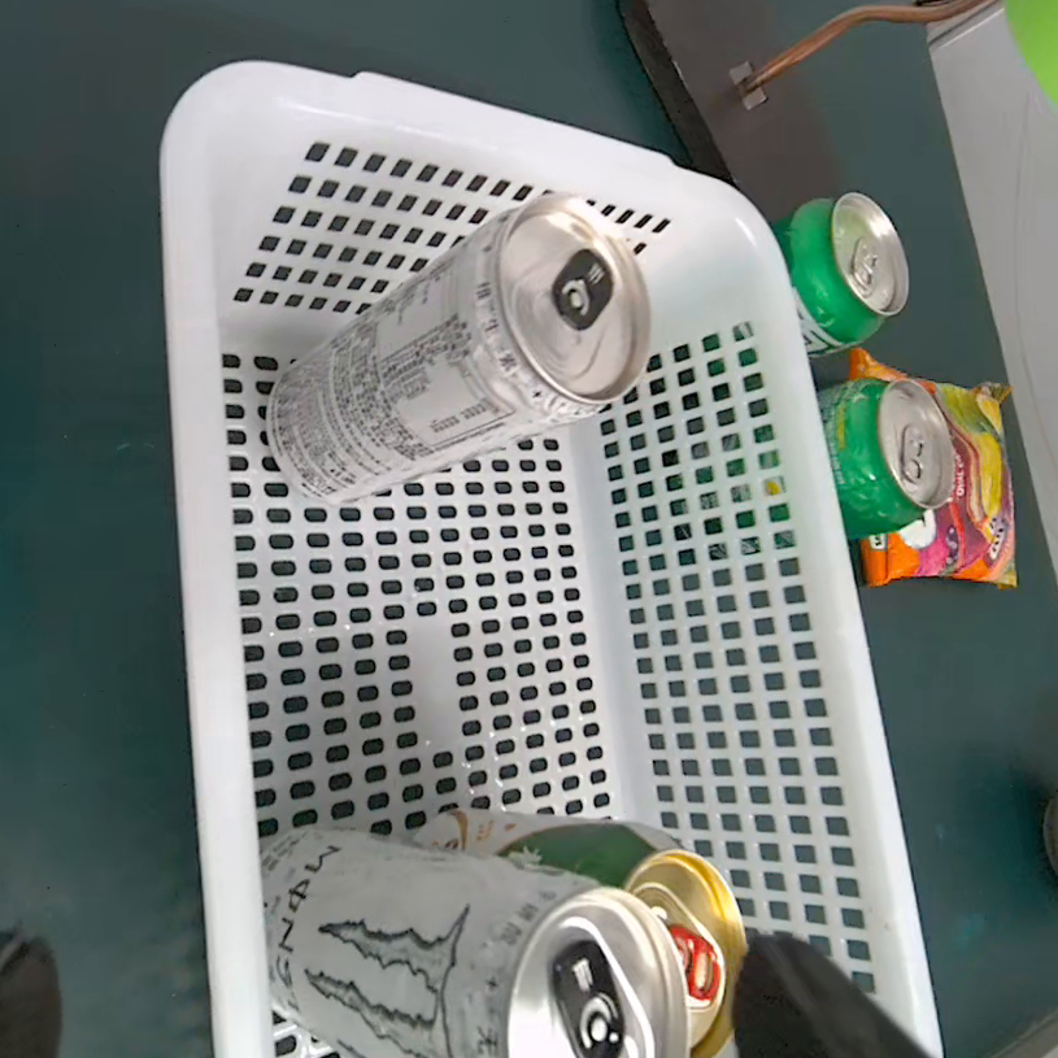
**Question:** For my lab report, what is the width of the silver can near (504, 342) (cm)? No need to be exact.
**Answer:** 5 centimetres.

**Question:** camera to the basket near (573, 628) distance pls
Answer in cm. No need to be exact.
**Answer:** 39 centimetres.

